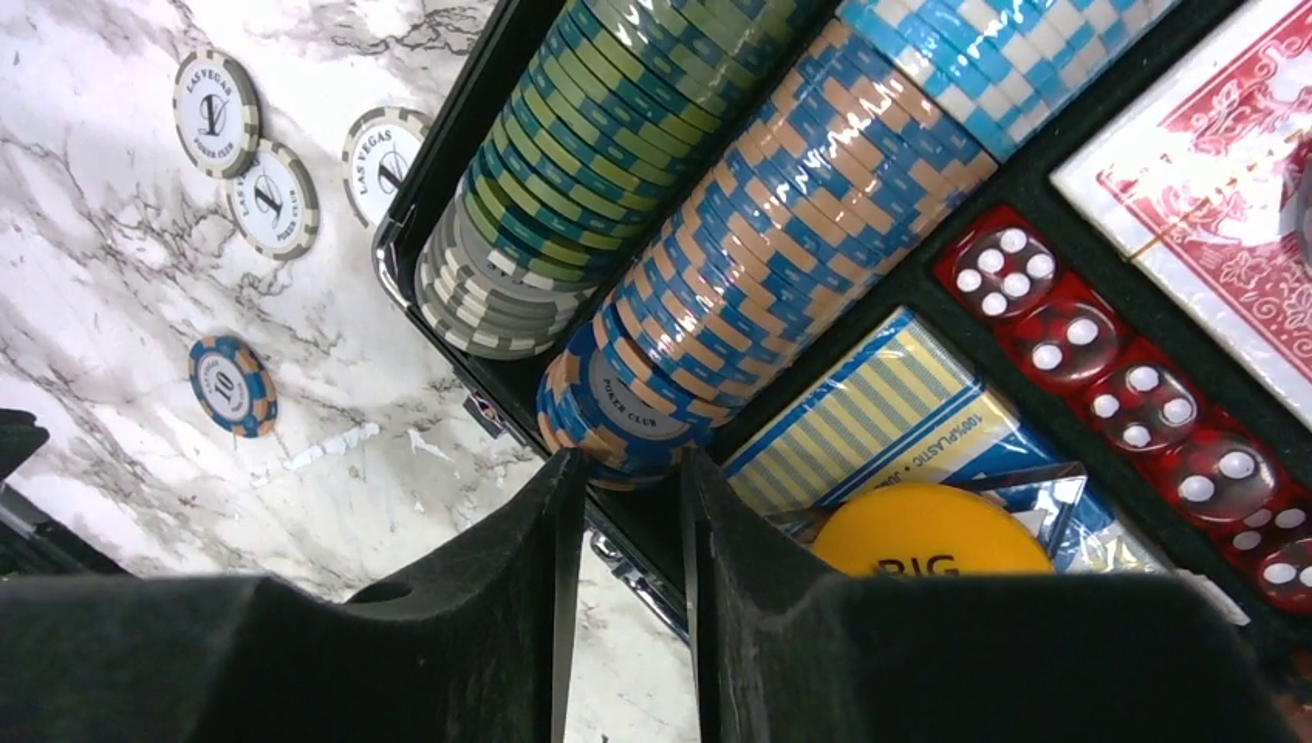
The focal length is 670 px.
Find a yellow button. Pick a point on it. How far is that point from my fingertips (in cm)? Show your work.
Where the fingertips would meet: pixel (636, 460), depth ≈ 14.9 cm
Yellow button: pixel (913, 530), depth ≈ 13.3 cm
Ahead = object depth - fingertip depth = 13.3 - 14.9 = -1.6 cm
Right of the fingertips ≈ 5.6 cm
Down from the fingertips ≈ 1.2 cm
Total distance = √(ahead² + right² + down²) = √((-1.6)² + 5.6² + 1.2²) = 5.9 cm
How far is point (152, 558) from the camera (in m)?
0.34
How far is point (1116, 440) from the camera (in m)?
0.12
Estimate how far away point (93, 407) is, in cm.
31.3
